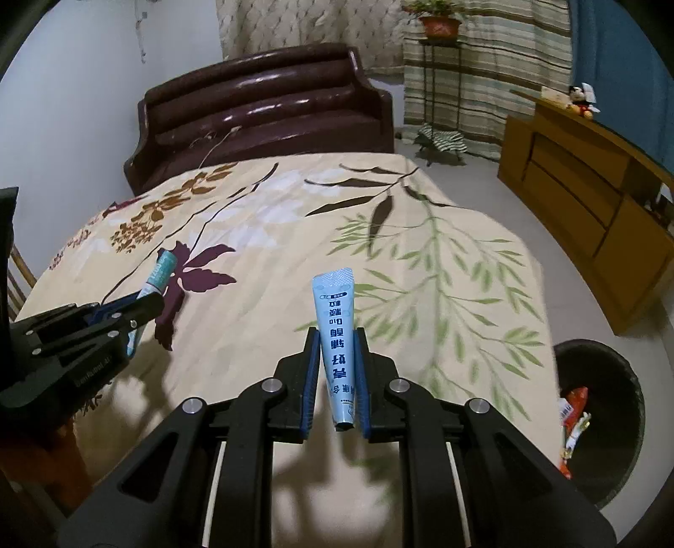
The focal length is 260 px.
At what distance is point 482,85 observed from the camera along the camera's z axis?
4.468 ft

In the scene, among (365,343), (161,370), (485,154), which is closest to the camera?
(365,343)

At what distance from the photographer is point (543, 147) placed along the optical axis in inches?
37.59

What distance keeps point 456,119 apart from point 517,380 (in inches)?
82.37

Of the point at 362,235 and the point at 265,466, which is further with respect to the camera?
the point at 362,235

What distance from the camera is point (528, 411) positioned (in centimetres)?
10.7

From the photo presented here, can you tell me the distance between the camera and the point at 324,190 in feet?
1.081

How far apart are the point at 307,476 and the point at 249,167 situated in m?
0.477

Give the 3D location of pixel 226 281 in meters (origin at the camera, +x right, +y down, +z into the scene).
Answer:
(-0.094, 0.008, 0.209)

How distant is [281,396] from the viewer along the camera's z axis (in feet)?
0.235

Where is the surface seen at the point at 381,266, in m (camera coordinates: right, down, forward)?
(0.036, -0.005, 0.207)

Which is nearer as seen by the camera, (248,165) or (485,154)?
(248,165)

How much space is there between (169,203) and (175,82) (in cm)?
198.1

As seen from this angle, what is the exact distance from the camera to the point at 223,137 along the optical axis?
1558 millimetres

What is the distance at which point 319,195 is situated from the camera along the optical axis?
31.8 cm

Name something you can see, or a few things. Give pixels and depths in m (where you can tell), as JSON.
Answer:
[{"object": "light blue sachet", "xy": [335, 321], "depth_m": 0.120}, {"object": "plant stand", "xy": [433, 76], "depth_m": 1.444}, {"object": "dark round trash bin", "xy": [624, 380]}, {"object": "wooden sideboard", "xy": [590, 186]}]

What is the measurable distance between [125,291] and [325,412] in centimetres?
24.7

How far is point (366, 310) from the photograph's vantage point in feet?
0.591
